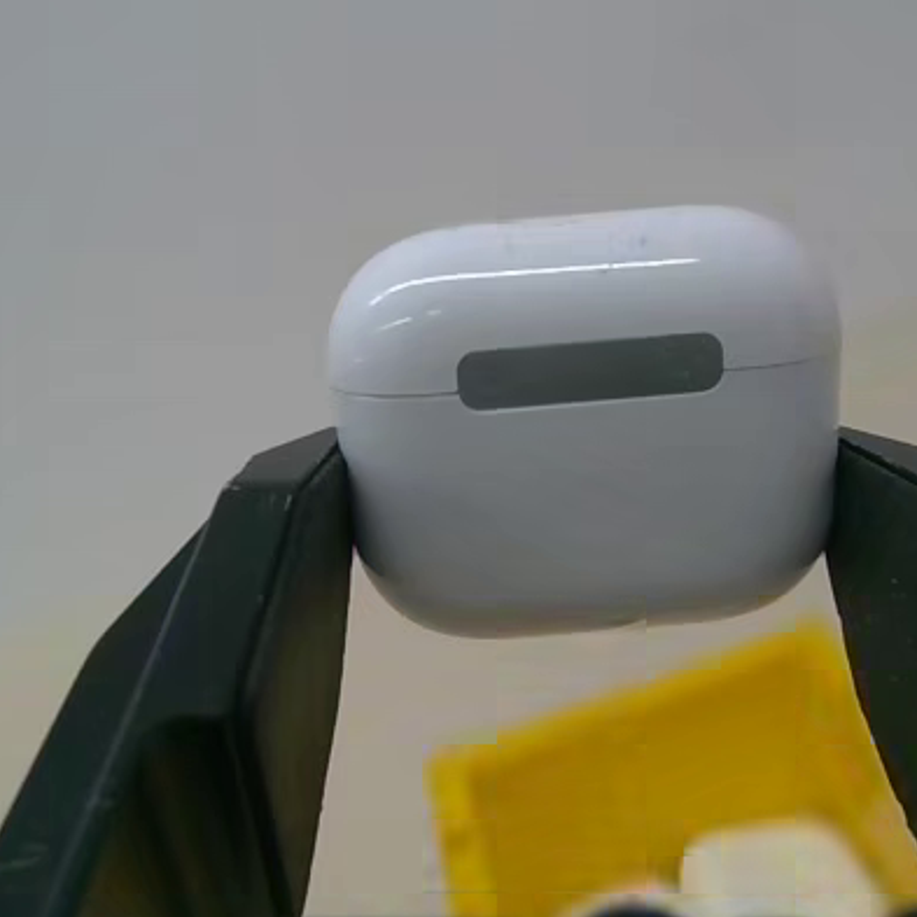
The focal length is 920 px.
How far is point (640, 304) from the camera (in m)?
0.084
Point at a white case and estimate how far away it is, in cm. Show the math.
Location: (586, 407)
Edge pixels: (340, 443), (835, 400)
Apparent size = √((835 - 340)² + (443 - 400)²) = 497 px
True size ≈ 4.8 cm
Distance from the camera = focal length · true size / apparent size = 920 · 4.8 / 497 = 8.9 cm
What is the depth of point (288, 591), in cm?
7.0
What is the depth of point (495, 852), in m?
0.234
